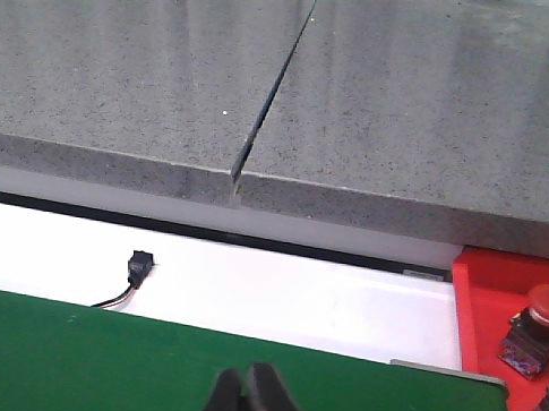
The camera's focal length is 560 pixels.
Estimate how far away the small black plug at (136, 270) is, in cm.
56.0
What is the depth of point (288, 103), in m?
0.612
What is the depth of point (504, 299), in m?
0.533
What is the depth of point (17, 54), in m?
0.671
